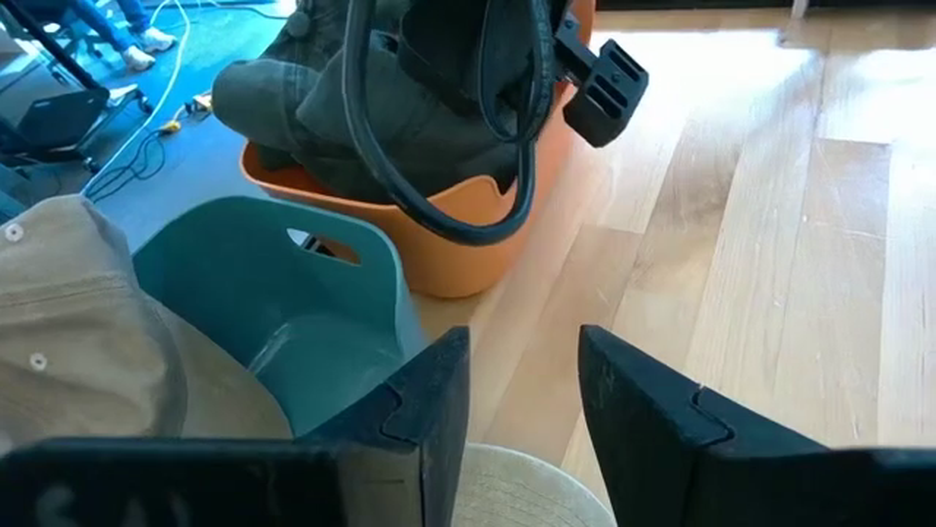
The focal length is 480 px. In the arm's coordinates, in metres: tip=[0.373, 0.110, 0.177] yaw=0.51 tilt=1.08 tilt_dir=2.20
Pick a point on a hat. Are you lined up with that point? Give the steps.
Hat: at (114, 372)
Going straight down, the gripper lands at: (563, 516)
Error right in the image ≈ -0.199 m
Error up in the image ≈ 0.050 m
Image right, in the arm's axes = (cos(yaw), sin(yaw)) = (cos(0.51), sin(0.51)) = (0.873, 0.488)
Image up, in the arm's axes = (-sin(yaw), cos(yaw)) = (-0.488, 0.873)
Move = error right · image right + error up · image up = -0.199 · (0.873, 0.488) + 0.050 · (-0.488, 0.873) = (-0.198, -0.053) m
New position = tip + move = (0.373, 0.110) + (-0.198, -0.053) = (0.175, 0.057) m
Distance to move = √((-0.198)² + (-0.053)²) = 0.205 m
Lined up (within 0.02 m)? 0.205 ≥ 0.02, so no
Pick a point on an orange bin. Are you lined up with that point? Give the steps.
Orange bin: at (449, 270)
Going straight down, the gripper lands at: (563, 516)
Error right in the image ≈ -0.054 m
Error up in the image ≈ 0.145 m
Image right, in the arm's axes = (cos(yaw), sin(yaw)) = (cos(0.51), sin(0.51)) = (0.873, 0.488)
Image up, in the arm's axes = (-sin(yaw), cos(yaw)) = (-0.488, 0.873)
Move = error right · image right + error up · image up = -0.054 · (0.873, 0.488) + 0.145 · (-0.488, 0.873) = (-0.118, 0.100) m
New position = tip + move = (0.373, 0.110) + (-0.118, 0.100) = (0.255, 0.210) m
Distance to move = √((-0.118)² + 0.100²) = 0.155 m
Lined up (within 0.02 m)? 0.155 ≥ 0.02, so no
